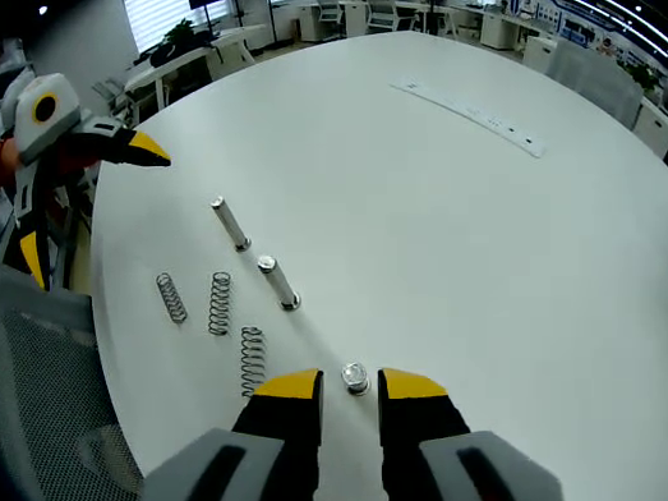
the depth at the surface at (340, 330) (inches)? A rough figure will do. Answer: 8
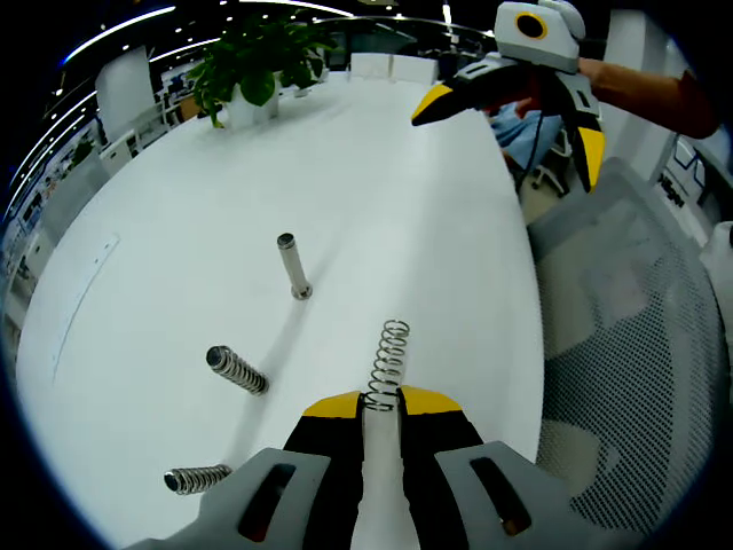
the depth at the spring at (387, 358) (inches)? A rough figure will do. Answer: 6
